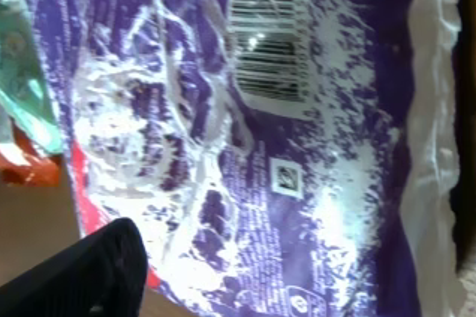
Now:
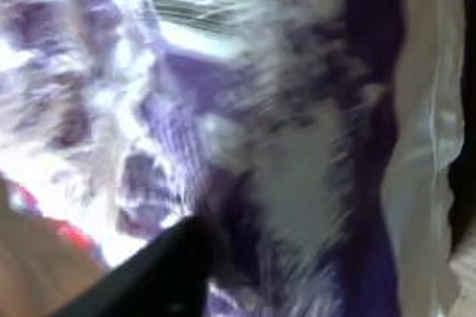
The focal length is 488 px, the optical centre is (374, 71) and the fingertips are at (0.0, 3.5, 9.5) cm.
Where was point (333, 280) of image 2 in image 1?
[368, 280]
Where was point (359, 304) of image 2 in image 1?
[392, 298]
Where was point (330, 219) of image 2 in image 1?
[366, 229]
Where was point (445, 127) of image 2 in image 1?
[444, 160]
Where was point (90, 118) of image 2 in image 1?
[189, 166]
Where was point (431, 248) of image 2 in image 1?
[440, 258]
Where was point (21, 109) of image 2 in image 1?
[140, 162]
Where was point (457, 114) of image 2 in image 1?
[452, 150]
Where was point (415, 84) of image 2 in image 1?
[421, 128]
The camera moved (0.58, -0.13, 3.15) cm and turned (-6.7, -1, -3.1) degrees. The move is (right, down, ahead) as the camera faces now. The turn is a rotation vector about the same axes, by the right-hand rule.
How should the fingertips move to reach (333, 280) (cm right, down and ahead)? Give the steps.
Same point in image 1: (368, 280)
Lens distortion: small
Corrected for the turn = (368, 280) rotated by (6.7, 1, 3.1) degrees = (367, 215)
Parallax in y = 215 - 280 = -65 px
Pixels from centre = 215 - 71 = 144 px
Depth = (focal length * move down - pixels from centre * move ahead) / parallax = (488 * (-0.13) - 144 * 3.15) / (-65) = (-63.44 - 453.6) / (-65) = -517.04 / (-65) = 8.0 cm
Right of the camera = (x - centre x) * depth / focal length = (333 - 374) * 8.0 / 488 = -0.7 cm
Down from the camera = (y - centre y) * depth / focal length = (280 - 71) * 8.0 / 488 = 3.4 cm
Offset = (right, down, depth) - fingertips = (-0.7, 3.4, 8.0) - (0.0, 3.5, 9.5) = (-0.7, -0.1, -1.5) cm
Between the fingers? yes
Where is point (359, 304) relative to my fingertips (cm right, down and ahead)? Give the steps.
Same point in image 1: (392, 298)
Lens distortion: small
Corrected for the turn = (392, 298) rotated by (6.7, 1, 3.1) degrees = (389, 233)
Parallax in y = 233 - 304 = -71 px
Pixels from centre = 233 - 71 = 162 px
Depth = (focal length * move down - pixels from centre * move ahead) / parallax = (488 * (-0.13) - 162 * 3.15) / (-71) = (-63.44 - 510.3) / (-71) = -573.74 / (-71) = 8.1 cm
Right of the camera = (x - centre x) * depth / focal length = (359 - 374) * 8.1 / 488 = -0.2 cm
Down from the camera = (y - centre y) * depth / focal length = (304 - 71) * 8.1 / 488 = 3.9 cm
Offset = (right, down, depth) - fingertips = (-0.2, 3.9, 8.1) - (0.0, 3.5, 9.5) = (-0.2, 0.4, -1.4) cm
Between the fingers? yes
